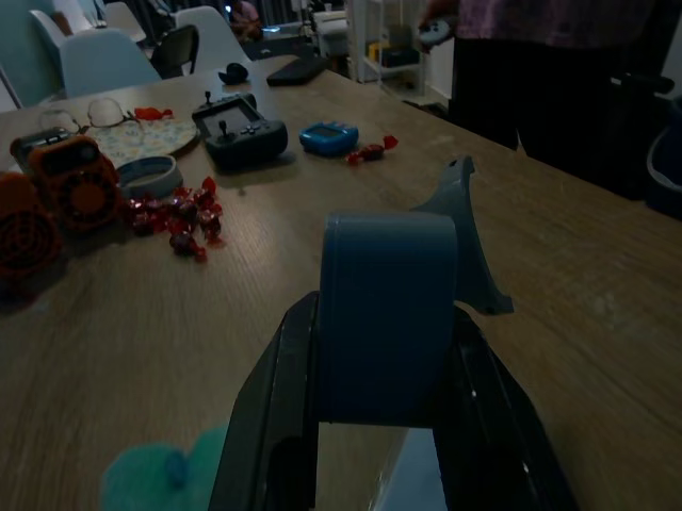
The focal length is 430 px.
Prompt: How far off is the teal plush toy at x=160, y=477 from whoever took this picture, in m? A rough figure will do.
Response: About 0.17 meters

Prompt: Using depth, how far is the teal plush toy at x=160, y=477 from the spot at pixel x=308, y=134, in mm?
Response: About 430 millimeters

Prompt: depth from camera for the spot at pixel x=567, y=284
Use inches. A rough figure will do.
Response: About 11 inches

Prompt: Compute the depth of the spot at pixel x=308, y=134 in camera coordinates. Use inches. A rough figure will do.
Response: About 21 inches

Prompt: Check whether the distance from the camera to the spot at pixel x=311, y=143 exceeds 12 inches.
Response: Yes

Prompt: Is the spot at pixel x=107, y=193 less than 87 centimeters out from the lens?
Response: Yes

